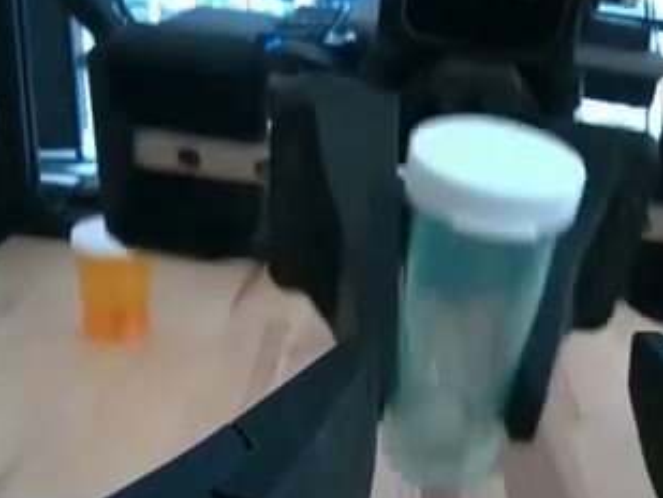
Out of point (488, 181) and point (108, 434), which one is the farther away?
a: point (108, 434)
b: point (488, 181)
a
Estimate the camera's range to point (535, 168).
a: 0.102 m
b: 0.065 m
a
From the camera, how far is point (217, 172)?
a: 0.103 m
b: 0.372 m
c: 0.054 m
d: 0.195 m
d
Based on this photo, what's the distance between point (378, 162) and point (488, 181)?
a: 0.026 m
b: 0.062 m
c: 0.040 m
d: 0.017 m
b
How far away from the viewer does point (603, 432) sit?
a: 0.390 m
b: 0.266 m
a
